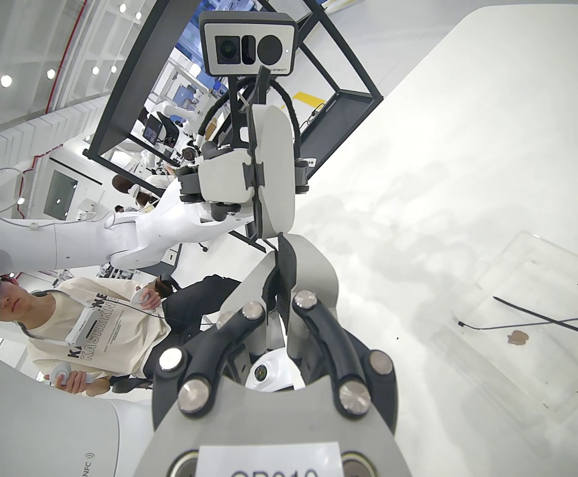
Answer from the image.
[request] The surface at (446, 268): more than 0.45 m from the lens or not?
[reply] No
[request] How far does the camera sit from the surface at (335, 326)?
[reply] About 7 cm from the camera.
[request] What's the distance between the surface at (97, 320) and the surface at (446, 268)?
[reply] Roughly 109 cm in a straight line.
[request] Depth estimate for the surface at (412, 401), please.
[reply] 19 cm from the camera.
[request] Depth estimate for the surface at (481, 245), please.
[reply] Close to 20 cm.
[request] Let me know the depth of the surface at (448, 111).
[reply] I'd say 29 cm.
